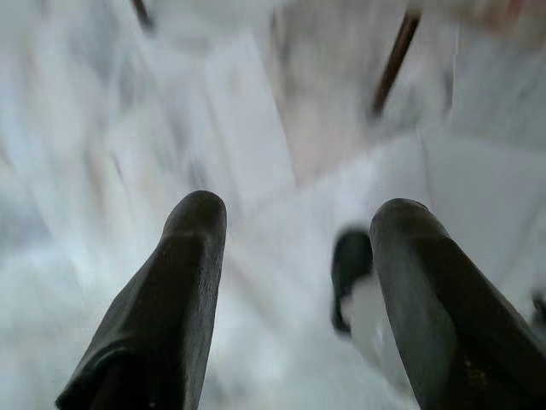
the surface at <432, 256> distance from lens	7.3 cm
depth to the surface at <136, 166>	70.9 cm
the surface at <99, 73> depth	72.1 cm
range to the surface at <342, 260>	61.9 cm
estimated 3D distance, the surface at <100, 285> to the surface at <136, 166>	26.4 cm
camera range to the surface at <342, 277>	60.6 cm
